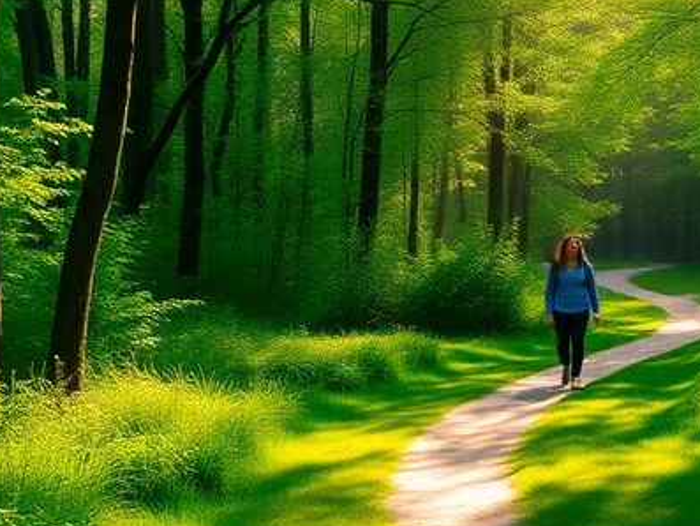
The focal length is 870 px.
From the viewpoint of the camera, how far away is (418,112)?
20.6m

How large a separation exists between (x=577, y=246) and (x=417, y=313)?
686 cm

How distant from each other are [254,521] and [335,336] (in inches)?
355

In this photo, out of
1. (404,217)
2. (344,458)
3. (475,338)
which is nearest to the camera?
(344,458)

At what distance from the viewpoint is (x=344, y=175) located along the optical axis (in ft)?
70.2

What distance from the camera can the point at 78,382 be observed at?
8.93m

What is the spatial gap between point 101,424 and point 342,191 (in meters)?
13.5

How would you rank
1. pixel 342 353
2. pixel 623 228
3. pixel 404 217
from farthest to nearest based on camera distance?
pixel 623 228, pixel 404 217, pixel 342 353

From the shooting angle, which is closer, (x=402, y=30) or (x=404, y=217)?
(x=402, y=30)

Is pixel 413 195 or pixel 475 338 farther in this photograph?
pixel 413 195

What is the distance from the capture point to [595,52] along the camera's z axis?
24.1 m

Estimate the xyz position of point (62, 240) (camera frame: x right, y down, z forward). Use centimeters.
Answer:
(-375, -34, 1324)

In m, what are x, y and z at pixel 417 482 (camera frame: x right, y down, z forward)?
(0.57, 1.78, 7.30)

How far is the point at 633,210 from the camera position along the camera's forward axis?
192ft

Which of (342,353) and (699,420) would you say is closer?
(699,420)

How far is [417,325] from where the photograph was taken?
17.0m

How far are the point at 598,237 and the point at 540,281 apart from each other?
40997 mm

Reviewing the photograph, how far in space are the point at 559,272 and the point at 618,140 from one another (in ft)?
56.4

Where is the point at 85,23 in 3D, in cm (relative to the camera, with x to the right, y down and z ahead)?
(-654, -620, 2449)

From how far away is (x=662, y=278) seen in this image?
4360 centimetres

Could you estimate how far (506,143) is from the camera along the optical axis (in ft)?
70.2

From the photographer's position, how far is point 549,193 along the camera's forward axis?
3136cm

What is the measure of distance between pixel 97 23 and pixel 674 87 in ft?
65.3
